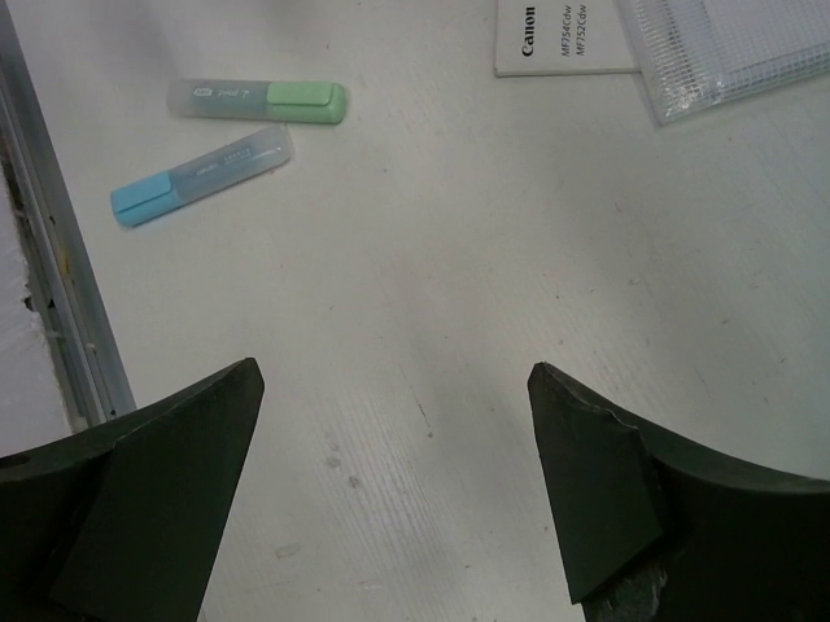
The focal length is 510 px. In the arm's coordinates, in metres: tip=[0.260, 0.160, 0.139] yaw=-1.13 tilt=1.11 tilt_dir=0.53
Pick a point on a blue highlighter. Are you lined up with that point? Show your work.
Blue highlighter: pixel (169, 191)
Where the gripper would land if lowered straight down: (442, 399)
Error right in the image ≈ -0.164 m
Error up in the image ≈ 0.124 m
Image right, in the arm's axes = (cos(yaw), sin(yaw)) = (cos(-1.13), sin(-1.13)) = (0.427, -0.904)
Image up, in the arm's axes = (-sin(yaw), cos(yaw)) = (0.904, 0.427)
Move = error right × image right + error up × image up = -0.164 × (0.427, -0.904) + 0.124 × (0.904, 0.427) = (0.042, 0.201) m
Target = tip + move = (0.260, 0.160) + (0.042, 0.201) = (0.302, 0.361) m
Distance to move = √(0.042² + 0.201²) = 0.205 m
Lined up (within 0.02 m)? 0.205 ≥ 0.02, so no
